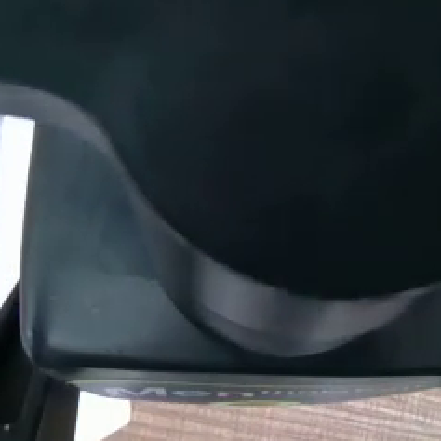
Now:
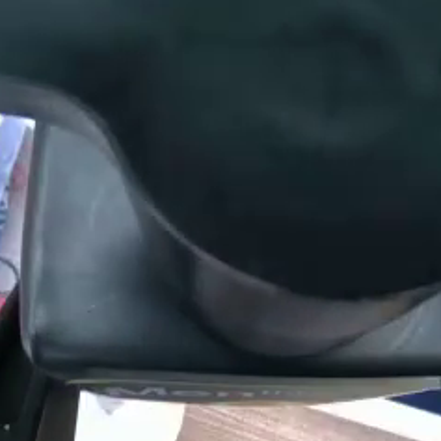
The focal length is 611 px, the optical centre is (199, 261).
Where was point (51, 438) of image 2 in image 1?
on the gripper
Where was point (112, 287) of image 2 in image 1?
moved
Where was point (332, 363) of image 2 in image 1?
on the gripper
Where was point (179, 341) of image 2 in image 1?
on the gripper
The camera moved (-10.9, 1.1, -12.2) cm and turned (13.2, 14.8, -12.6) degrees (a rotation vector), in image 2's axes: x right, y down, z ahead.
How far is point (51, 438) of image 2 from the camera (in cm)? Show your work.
Same point in image 1: it moves with the camera, so can't triangulate
Depth ≈ 8.9 cm
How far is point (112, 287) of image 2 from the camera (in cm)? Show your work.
Same point in image 1: it moved, so can't triangulate
Depth ≈ 7.4 cm
